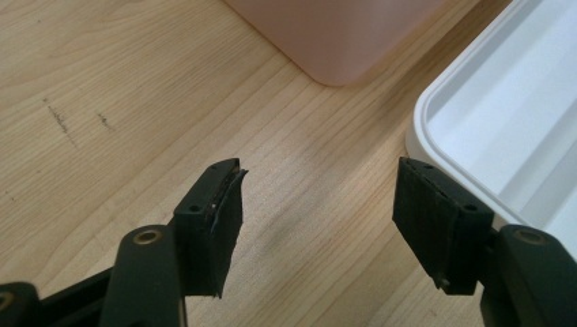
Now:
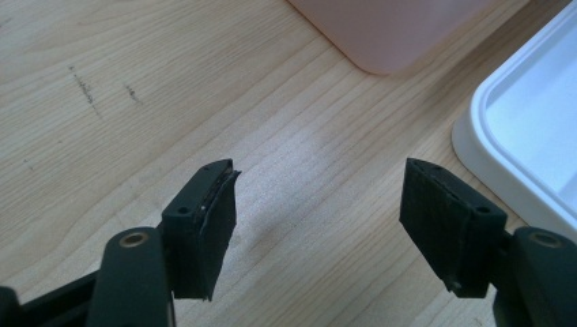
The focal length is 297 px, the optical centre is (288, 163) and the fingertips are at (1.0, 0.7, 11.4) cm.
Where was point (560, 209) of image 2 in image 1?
[501, 211]
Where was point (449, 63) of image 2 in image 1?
[402, 69]
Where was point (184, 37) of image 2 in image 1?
[150, 63]
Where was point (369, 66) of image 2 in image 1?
[325, 78]
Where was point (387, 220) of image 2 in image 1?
[348, 222]
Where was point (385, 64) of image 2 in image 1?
[340, 75]
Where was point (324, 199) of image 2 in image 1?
[289, 206]
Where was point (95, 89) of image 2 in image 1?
[69, 119]
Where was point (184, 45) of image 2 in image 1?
[151, 71]
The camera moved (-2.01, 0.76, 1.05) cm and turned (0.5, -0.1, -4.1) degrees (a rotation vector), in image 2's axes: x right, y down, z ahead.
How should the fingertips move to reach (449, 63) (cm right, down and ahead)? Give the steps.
Same point in image 1: (402, 69)
Lens distortion: small
With the camera's turn undone = (402, 69) rotated by (-0.5, 0.1, 4.1) degrees = (409, 80)
Disparity in x = 409 − 449 = -40 px
Pixels from centre = 409 − 288 = 121 px
Depth = (focal length × move right − pixels from centre × move ahead) / disparity = (297 × (-2.01) − 121 × 1.05) / (-40) = (-596.97 − 127.05) / (-40) = -724.02 / (-40) = 18.1 cm
Right of the camera = (x − centre x) × depth / focal length = (449 − 288) × 18.1 / 297 = 9.8 cm
Down from the camera = (y − centre y) × depth / focal length = (63 − 163) × 18.1 / 297 = -6.1 cm
From the fingertips = (right, down, depth) − fingertips = (9.8, -6.1, 18.1) − (1.0, 0.7, 11.4) = (8.8, -6.8, 6.7) cm
Between the fingers? no
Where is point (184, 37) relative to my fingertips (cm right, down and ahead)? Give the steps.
Same point in image 1: (150, 63)
Lens distortion: small
With the camera's turn undone = (150, 63) rotated by (-0.5, 0.1, 4.1) degrees = (158, 56)
Disparity in x = 158 − 184 = -26 px
Pixels from centre = 158 − 288 = -130 px
Depth = (focal length × move right − pixels from centre × move ahead) / disparity = (297 × (-2.01) − (-130) × 1.05) / (-26) = (-596.97 − (-136.5)) / (-26) = -460.47 / (-26) = 17.7 cm
Right of the camera = (x − centre x) × depth / focal length = (184 − 288) × 17.7 / 297 = -6.2 cm
Down from the camera = (y − centre y) × depth / focal length = (37 − 163) × 17.7 / 297 = -7.5 cm
From the fingertips = (right, down, depth) − fingertips = (-6.2, -7.5, 17.7) − (1.0, 0.7, 11.4) = (-7.2, -8.2, 6.3) cm
Between the fingers? no
